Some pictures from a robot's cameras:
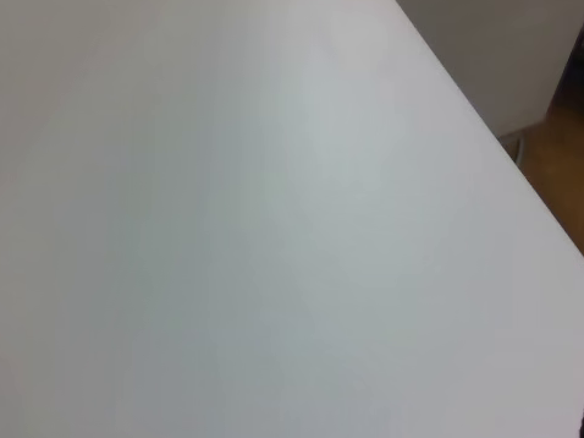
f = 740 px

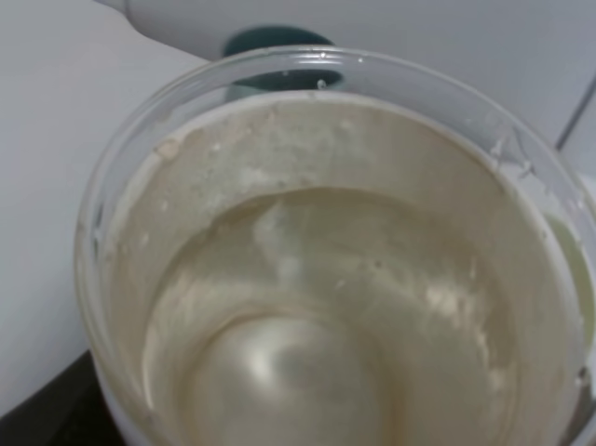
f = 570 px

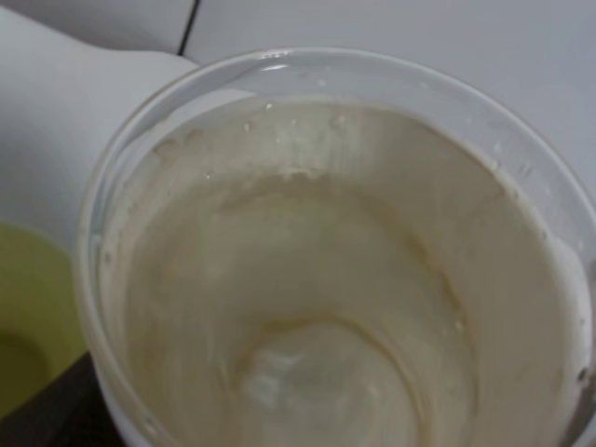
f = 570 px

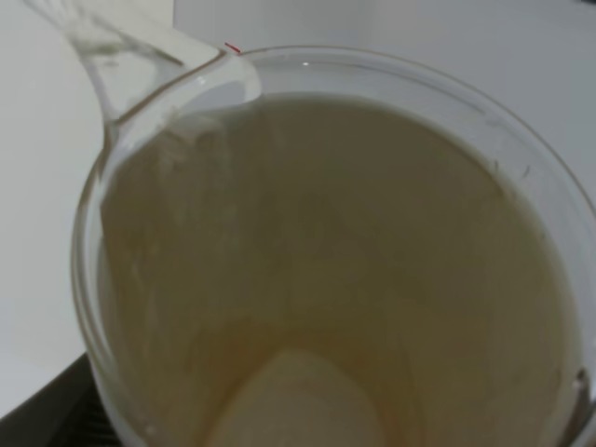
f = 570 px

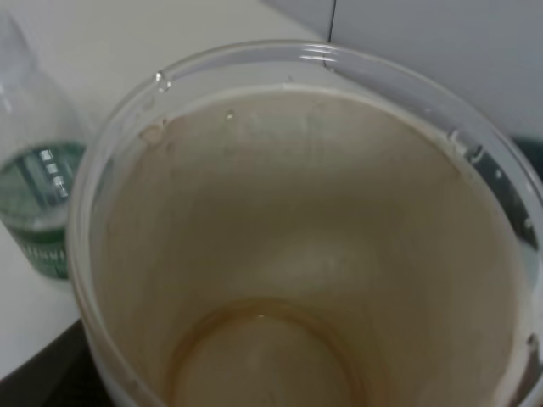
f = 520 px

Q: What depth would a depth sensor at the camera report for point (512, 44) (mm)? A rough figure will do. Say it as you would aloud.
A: Three hundred sixty-two millimetres
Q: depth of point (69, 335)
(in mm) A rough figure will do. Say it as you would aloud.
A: Ninety-five millimetres
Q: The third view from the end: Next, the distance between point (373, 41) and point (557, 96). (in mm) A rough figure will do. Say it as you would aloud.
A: One hundred forty-two millimetres
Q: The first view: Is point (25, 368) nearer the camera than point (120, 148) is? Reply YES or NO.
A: YES
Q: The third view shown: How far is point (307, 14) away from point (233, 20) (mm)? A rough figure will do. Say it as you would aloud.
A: Fifty-nine millimetres
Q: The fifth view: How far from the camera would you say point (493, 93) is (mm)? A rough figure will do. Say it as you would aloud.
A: Three hundred ninety-six millimetres
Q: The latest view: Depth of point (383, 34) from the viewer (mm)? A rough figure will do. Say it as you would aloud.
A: Four hundred forty-eight millimetres
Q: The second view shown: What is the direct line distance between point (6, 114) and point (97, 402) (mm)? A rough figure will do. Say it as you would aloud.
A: Four hundred nine millimetres
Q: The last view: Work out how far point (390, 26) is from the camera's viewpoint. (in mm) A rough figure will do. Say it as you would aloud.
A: Four hundred thirty-seven millimetres
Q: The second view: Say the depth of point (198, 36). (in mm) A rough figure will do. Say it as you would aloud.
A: Five hundred forty-three millimetres
